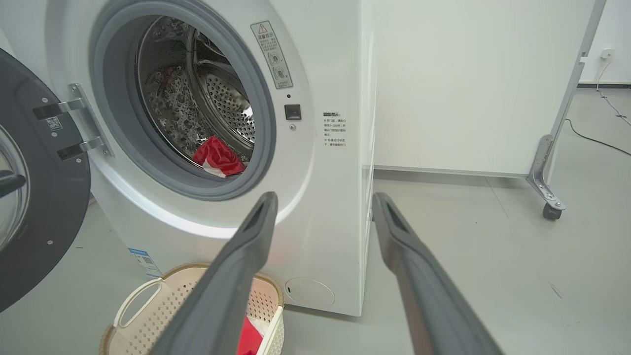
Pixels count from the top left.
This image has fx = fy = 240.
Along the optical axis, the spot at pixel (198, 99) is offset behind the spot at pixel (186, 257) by seven inches.
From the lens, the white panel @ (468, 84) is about twenty-nine inches away.
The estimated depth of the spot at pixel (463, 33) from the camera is twenty-six inches.
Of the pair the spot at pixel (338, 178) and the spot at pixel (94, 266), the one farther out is the spot at pixel (94, 266).
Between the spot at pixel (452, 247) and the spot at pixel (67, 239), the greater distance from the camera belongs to the spot at pixel (452, 247).
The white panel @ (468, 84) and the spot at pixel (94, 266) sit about fifty inches from each other.
